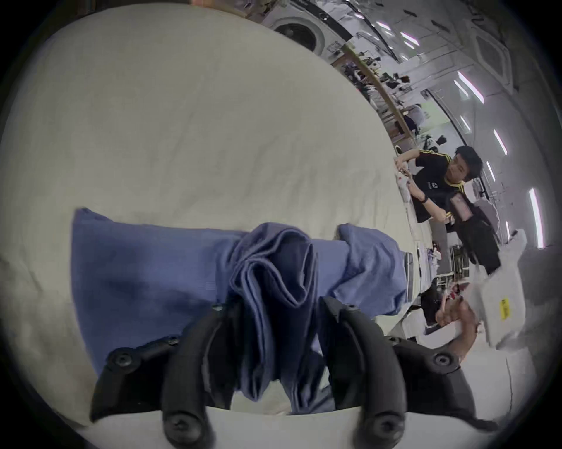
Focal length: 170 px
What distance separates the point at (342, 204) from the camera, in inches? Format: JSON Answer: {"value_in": 9.8}
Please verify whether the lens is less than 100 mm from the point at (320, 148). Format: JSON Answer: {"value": false}
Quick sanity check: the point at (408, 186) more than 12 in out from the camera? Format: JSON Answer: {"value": true}
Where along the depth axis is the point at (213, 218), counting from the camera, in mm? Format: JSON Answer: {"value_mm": 130}
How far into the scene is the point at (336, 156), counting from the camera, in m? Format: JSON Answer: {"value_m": 0.274}
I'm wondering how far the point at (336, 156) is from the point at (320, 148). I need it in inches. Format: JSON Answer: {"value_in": 1.7}
